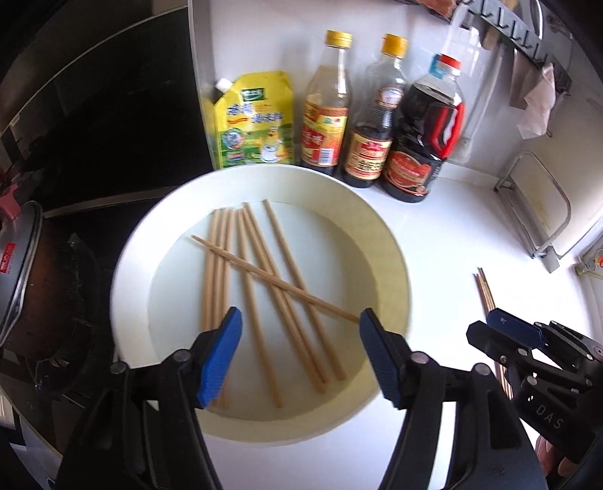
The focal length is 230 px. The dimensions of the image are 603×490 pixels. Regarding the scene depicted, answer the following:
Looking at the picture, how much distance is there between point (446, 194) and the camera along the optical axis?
0.397 metres

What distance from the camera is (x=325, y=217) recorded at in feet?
0.978

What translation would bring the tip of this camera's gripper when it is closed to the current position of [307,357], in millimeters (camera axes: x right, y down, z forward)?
(6, 64, 71)

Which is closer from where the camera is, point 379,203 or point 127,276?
point 127,276

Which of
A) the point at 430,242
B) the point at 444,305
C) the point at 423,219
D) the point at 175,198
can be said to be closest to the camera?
the point at 175,198

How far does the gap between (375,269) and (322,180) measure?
12.1cm

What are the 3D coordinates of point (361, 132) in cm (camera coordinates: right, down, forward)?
(8.8, -17.6, 29.6)

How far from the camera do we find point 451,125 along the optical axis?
240mm

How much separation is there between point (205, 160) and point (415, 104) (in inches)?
12.46

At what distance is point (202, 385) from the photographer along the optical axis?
6.4 cm

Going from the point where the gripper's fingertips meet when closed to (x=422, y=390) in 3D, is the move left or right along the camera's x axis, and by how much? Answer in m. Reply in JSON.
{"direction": "right", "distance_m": 0.039}

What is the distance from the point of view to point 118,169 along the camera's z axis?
28.6cm

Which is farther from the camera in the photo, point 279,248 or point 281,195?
point 281,195

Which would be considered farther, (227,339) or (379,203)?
(379,203)

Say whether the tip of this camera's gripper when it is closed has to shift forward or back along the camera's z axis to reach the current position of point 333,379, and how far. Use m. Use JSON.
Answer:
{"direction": "forward", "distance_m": 0.062}

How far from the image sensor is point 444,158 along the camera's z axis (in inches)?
11.32

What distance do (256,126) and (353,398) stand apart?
14.78 inches

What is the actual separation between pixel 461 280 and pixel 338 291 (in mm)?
208

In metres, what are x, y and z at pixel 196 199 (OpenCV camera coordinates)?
(-0.130, -0.066, 0.262)

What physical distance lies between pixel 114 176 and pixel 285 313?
1.251 ft

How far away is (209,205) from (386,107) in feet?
0.891

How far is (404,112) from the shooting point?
0.271 meters

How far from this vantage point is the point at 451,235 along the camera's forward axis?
0.336 m

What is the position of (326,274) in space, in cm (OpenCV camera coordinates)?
(2.8, 2.4, 25.5)

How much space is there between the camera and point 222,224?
27.6 cm

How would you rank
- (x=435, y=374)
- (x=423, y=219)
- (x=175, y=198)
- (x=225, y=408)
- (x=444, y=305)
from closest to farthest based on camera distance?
1. (x=435, y=374)
2. (x=225, y=408)
3. (x=175, y=198)
4. (x=444, y=305)
5. (x=423, y=219)

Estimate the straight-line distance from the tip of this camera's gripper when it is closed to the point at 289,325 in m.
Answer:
0.095
